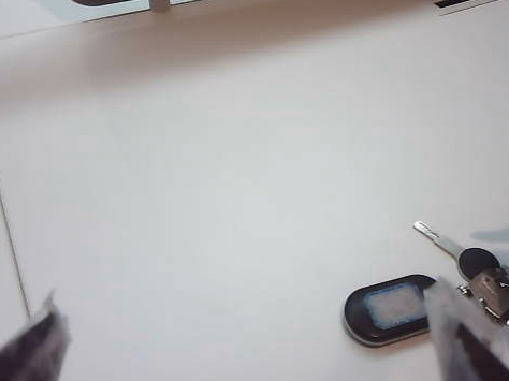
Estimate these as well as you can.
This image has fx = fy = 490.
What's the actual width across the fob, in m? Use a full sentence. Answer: The fob has a width of 0.036 meters.
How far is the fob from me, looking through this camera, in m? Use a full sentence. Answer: Along the camera's viewing axis, the fob is 0.304 meters out.
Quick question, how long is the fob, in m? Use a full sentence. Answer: Physically, the fob is about 0.054 meters in length.
